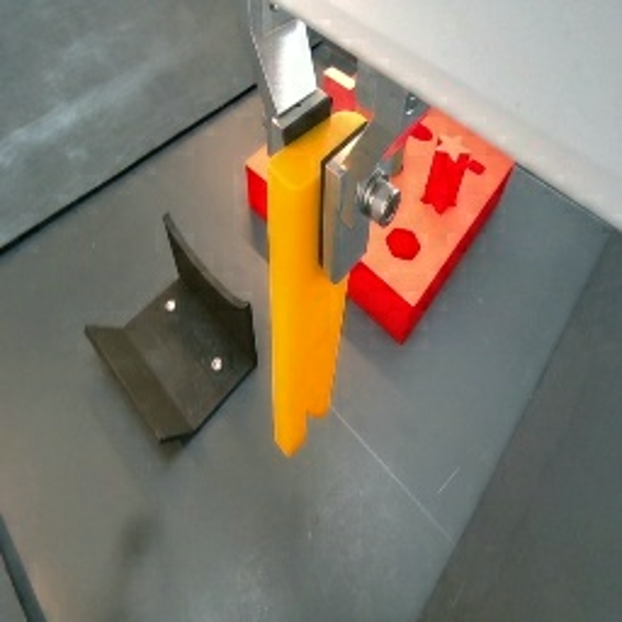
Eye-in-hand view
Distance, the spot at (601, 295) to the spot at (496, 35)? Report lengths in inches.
approx. 17 inches

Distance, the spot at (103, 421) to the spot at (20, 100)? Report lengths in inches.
approx. 12 inches

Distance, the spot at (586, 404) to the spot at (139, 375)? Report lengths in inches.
approx. 15 inches

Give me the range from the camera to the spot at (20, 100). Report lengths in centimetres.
approx. 44 centimetres

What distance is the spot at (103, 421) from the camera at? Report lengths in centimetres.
approx. 34 centimetres

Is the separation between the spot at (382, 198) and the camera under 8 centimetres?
no

